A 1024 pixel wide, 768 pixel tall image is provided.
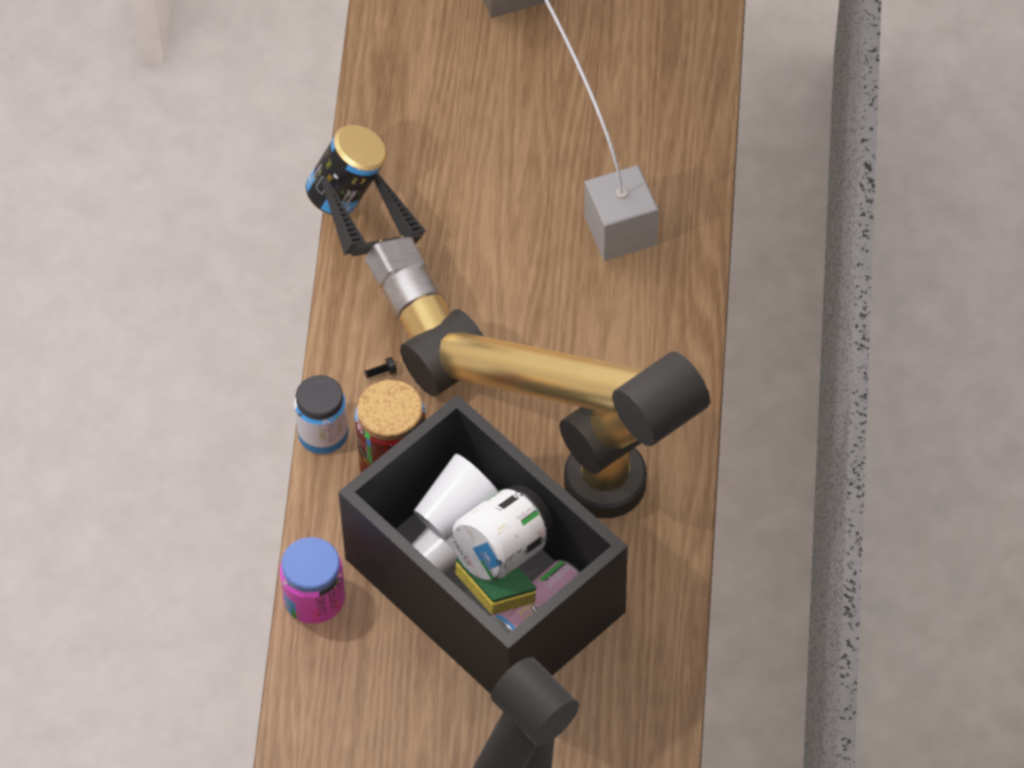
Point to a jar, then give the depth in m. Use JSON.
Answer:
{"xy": [321, 414], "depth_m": 4.855}

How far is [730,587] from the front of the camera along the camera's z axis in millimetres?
5746

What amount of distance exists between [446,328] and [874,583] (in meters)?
1.091

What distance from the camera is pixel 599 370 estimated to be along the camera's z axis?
4.646m

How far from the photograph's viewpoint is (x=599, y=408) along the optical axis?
465.1 centimetres

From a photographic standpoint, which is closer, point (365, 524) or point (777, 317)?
point (365, 524)

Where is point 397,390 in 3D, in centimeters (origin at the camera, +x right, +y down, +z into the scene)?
(-14.3, 0.8, 481.3)

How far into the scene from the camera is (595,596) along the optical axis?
185.02 inches

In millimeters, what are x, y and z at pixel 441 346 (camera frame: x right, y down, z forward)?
(-90, -48, 4915)

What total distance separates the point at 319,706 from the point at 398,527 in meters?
0.267

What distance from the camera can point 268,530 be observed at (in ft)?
19.051

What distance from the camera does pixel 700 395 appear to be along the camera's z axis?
179.42 inches

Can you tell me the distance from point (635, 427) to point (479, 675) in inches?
15.59

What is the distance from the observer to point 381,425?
4787 millimetres

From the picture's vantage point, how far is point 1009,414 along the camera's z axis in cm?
589.8

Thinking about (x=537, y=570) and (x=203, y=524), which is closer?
(x=537, y=570)

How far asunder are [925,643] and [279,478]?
1.004m
